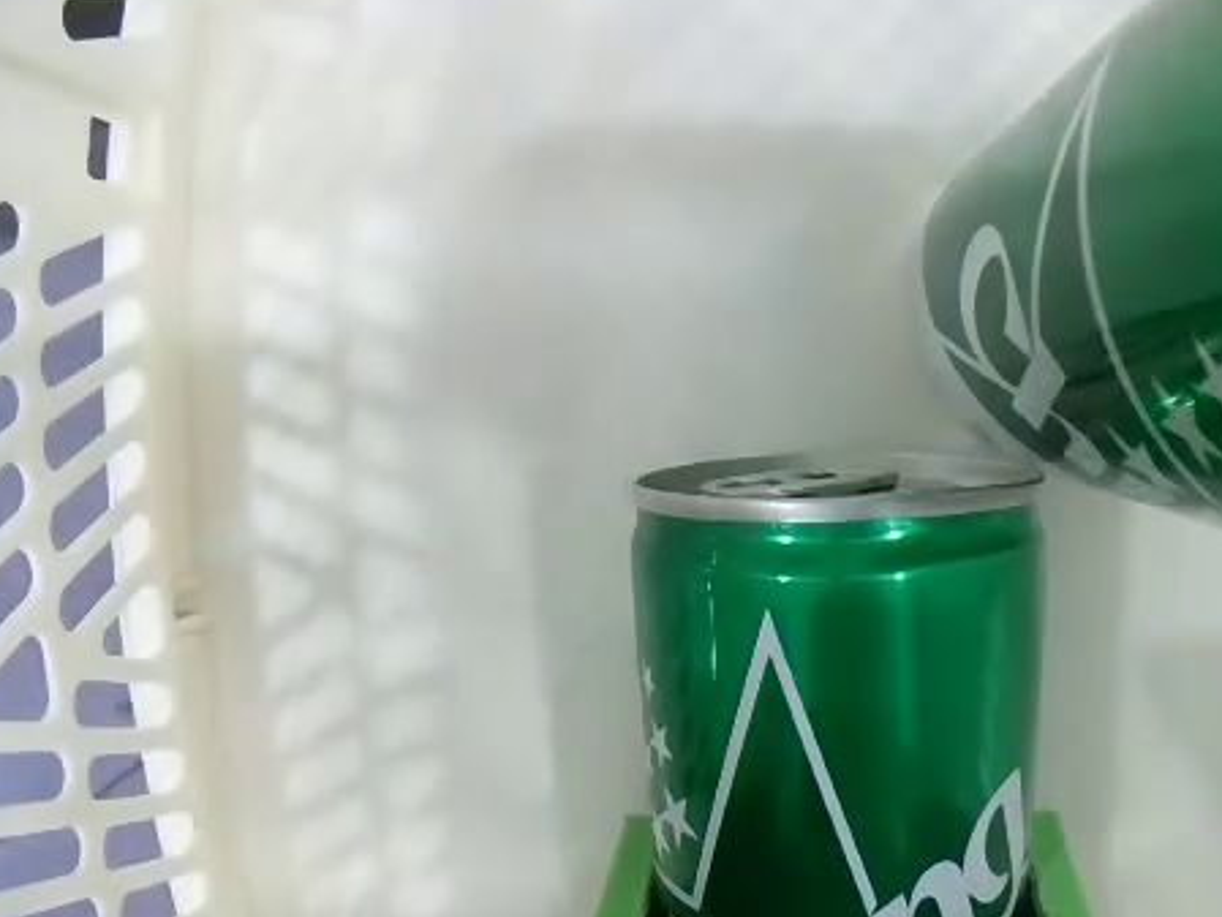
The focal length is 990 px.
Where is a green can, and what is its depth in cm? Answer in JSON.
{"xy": [842, 610], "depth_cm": 9.9}
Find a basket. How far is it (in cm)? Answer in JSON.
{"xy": [327, 246], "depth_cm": 14.1}
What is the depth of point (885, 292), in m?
0.145
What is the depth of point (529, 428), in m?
0.149
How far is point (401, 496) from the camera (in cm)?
15.0
